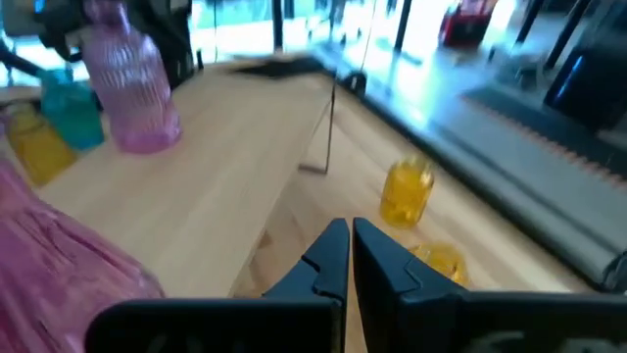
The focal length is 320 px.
Would you say the point at <162, 281> is behind the point at <471, 156>, depth-wise, from the camera's view?
A: Yes B: No
=> B
The point at <72, 181> is how far from the camera?
A: 0.5 m B: 1.1 m C: 0.3 m D: 2.1 m
=> C
The point at <516, 95> closer than 5 m to the lens?
A: No B: Yes
=> B
Estimate the distance that separates the point at <518, 24> and the point at <72, 181>.
A: 8.9 m B: 4.6 m
=> B
Does the camera see the point at <475, 125> from a shorter distance than the point at <518, 24>?
A: Yes B: No
=> A
The point at <516, 95> is how far from the point at <475, 125>?
A: 0.4 m B: 0.7 m C: 1.3 m
=> B
How far apart, point to point, are the point at <471, 156> and the point at <260, 202>?
A: 1.2 m B: 2.0 m C: 0.7 m D: 3.6 m
=> B
Depth reading at the point at <260, 202>, in meters? A rough figure will do.
=> 0.3 m
